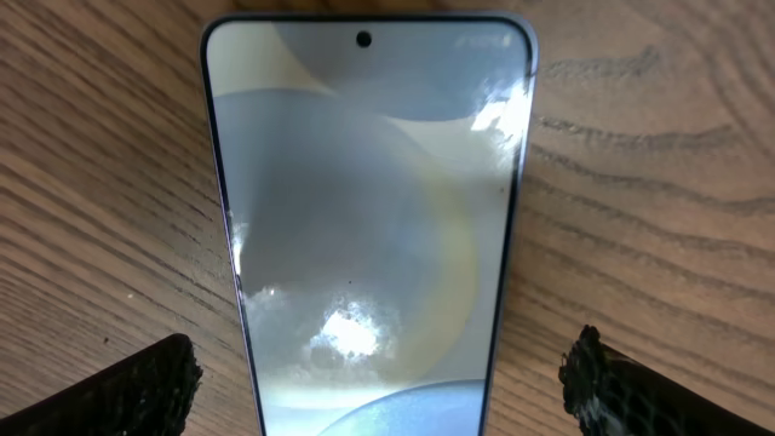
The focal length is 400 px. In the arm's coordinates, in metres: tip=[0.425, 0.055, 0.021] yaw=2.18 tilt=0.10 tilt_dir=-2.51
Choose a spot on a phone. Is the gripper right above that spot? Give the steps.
Phone: pixel (369, 107)
Going straight down, the gripper lands at: (385, 313)
Offset right in the image ≈ -0.003 m
Offset up in the image ≈ 0.057 m
Image right, in the arm's axes = (cos(yaw), sin(yaw)) = (cos(2.18), sin(2.18)) = (-0.572, 0.820)
Image up, in the arm's axes = (-sin(yaw), cos(yaw)) = (-0.820, -0.572)
Move = offset right × image right + offset up × image up = -0.003 × (-0.572, 0.820) + 0.057 × (-0.820, -0.572) = (-0.045, -0.035) m
Goal = tip + move = (0.425, 0.055) + (-0.045, -0.035) = (0.380, 0.020) m
Distance to move = √((-0.045)² + (-0.035)²) = 0.057 m
Lined up (within 0.02 m)? 0.057 ≥ 0.02, so no
